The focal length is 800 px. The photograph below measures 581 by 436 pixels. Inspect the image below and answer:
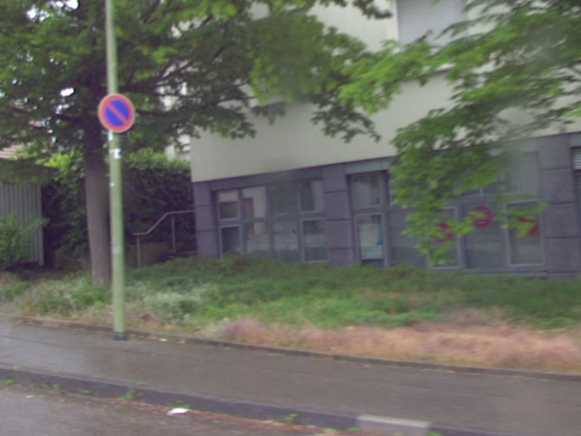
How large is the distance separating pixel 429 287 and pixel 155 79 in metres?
4.80

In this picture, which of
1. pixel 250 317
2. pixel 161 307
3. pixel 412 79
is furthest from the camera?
pixel 161 307

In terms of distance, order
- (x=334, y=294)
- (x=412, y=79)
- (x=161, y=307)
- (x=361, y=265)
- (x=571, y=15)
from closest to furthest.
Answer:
1. (x=571, y=15)
2. (x=412, y=79)
3. (x=161, y=307)
4. (x=334, y=294)
5. (x=361, y=265)

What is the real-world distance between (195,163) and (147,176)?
8.01 feet

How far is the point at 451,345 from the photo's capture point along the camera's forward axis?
25.2 feet

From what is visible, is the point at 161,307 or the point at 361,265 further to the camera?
the point at 361,265

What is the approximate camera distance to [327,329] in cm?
840

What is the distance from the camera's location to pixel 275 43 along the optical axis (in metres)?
9.20

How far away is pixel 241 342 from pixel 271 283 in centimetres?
303

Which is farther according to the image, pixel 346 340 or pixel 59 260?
pixel 59 260

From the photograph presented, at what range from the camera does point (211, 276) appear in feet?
43.8

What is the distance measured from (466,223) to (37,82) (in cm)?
559

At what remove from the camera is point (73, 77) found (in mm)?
9956

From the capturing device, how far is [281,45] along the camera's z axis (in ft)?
30.2

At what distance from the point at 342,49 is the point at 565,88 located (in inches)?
103

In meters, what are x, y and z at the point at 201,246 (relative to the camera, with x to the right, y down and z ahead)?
(-1.81, 0.56, 16.16)

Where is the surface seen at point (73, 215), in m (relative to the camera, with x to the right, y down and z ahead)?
(-4.47, -0.05, 16.23)

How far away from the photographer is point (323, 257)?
15.2 metres

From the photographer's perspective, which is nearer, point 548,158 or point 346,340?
point 346,340

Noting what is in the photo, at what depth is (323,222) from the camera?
15049 millimetres

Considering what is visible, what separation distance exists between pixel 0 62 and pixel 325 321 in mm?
6883

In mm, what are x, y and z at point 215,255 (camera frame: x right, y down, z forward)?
(-1522, 741, 16104)

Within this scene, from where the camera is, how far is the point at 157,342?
8734 millimetres
